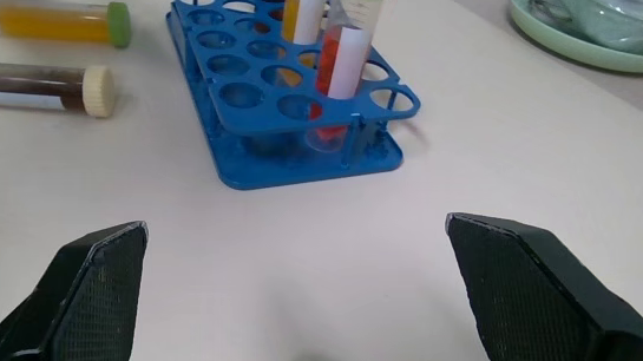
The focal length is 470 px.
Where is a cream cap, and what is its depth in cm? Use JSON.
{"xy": [99, 92], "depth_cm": 29.5}
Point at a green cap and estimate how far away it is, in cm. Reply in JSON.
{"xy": [119, 25], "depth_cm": 36.6}
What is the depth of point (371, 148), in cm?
30.7
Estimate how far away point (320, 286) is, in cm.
24.4
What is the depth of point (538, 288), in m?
0.07
